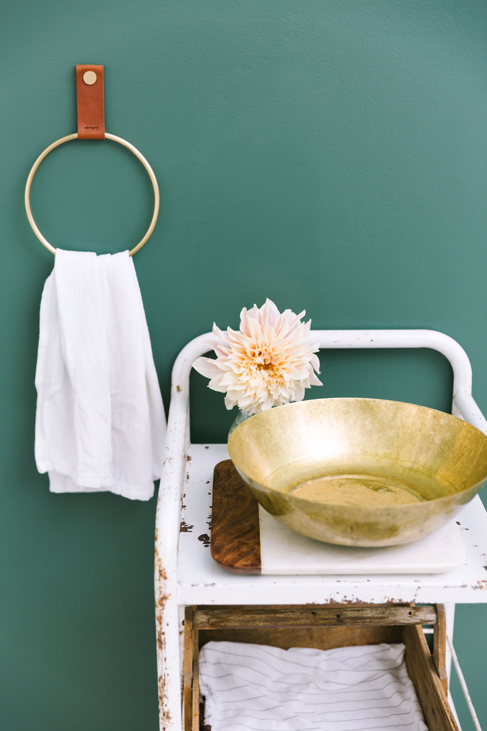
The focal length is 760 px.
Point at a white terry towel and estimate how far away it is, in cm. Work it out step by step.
Location: (96, 380)
Endpoints: (87, 253), (105, 489)
Size in pixels = √((105 - 87)² + (489 - 253)²) = 237 px
Actual size ≈ 33.0 cm
Depth = focal length · actual size / size in pixels = 760 · 33.0 / 237 = 105.8 cm
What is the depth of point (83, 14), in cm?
100.0
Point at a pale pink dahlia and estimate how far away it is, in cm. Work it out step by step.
Location: (263, 360)
Endpoints: (206, 376), (317, 343)
Size in pixels = √((317 - 206)² + (376 - 343)²) = 116 px
Actual size ≈ 14.3 cm
Depth = focal length · actual size / size in pixels = 760 · 14.3 / 116 = 93.7 cm
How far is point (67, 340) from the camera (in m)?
1.033
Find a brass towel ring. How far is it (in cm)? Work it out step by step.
Location: (114, 139)
Endpoints: (26, 186), (158, 189)
Size in pixels = √((158 - 26)² + (189 - 186)²) = 132 px
Actual size ≈ 17.8 cm
Depth = focal length · actual size / size in pixels = 760 · 17.8 / 132 = 102.5 cm
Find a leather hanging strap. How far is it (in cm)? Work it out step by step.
Location: (90, 102)
Endpoints: (88, 63), (92, 139)
Size in pixels = √((92 - 88)² + (139 - 63)²) = 76 px
Actual size ≈ 10.0 cm
Depth = focal length · actual size / size in pixels = 760 · 10.0 / 76 = 100.0 cm
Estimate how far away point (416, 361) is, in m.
1.116
